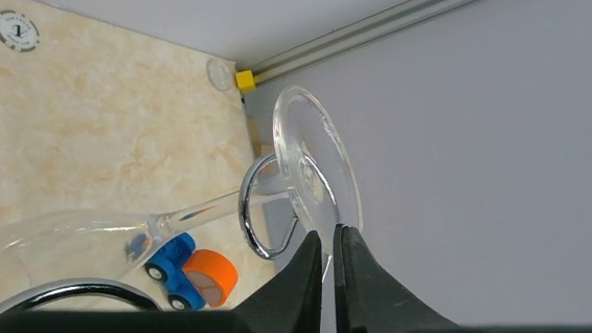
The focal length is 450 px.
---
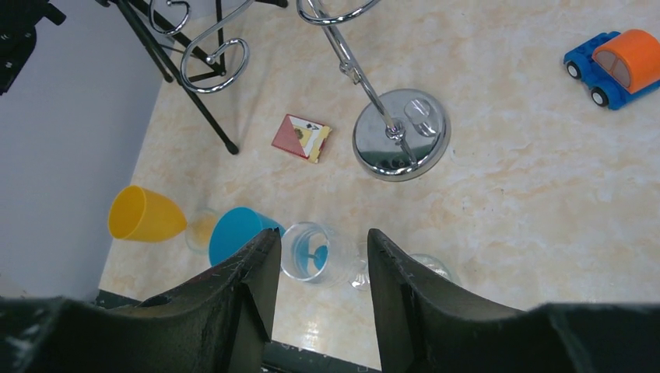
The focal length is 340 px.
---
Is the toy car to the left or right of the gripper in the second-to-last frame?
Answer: Left
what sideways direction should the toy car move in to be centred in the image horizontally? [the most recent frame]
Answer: Left
